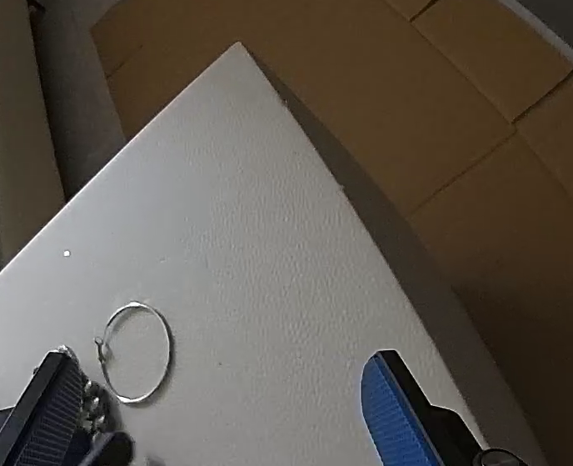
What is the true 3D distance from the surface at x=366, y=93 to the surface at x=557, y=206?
330 mm.
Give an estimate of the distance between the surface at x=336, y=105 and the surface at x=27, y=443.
752 mm.
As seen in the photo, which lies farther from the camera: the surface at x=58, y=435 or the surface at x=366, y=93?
The surface at x=366, y=93.
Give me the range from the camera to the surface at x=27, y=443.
78 mm.
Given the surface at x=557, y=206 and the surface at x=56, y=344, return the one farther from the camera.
The surface at x=557, y=206.
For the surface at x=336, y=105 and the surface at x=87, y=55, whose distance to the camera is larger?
The surface at x=87, y=55.
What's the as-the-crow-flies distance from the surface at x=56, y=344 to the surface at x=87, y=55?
1135 mm.
